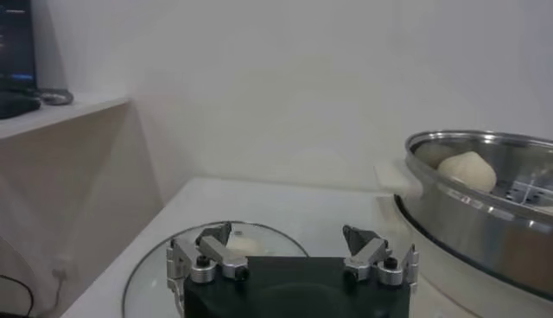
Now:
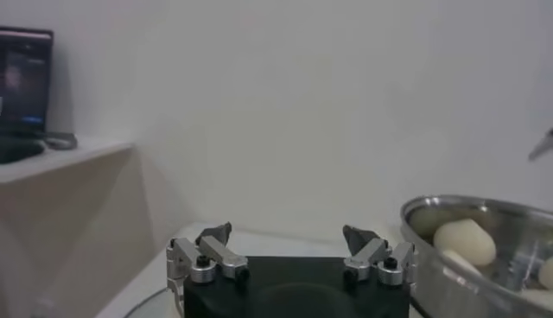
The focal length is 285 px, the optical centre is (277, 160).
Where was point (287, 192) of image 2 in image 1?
[289, 139]
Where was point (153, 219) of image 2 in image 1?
[158, 174]
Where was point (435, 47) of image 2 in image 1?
out of view
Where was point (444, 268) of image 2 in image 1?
[449, 190]
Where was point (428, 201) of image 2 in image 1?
[432, 136]
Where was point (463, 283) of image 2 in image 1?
[467, 201]
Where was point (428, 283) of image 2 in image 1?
[432, 206]
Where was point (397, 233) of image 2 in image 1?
[402, 166]
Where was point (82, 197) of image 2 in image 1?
[85, 155]
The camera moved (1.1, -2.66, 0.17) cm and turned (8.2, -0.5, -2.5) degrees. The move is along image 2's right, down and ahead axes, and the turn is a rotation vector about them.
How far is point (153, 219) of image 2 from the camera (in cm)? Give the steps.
Same point in image 1: (158, 174)
Lens distortion: small
Without the rotation = (158, 174) rotated by (-8.2, 0.5, 2.5) degrees = (158, 210)
Shift in y = 210 - 219 = -9 px, too small to triangulate
Depth by eye ≈ 78.6 cm
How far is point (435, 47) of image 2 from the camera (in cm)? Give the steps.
Same point in image 1: out of view, so can't triangulate
Depth by eye ≈ 59.1 cm
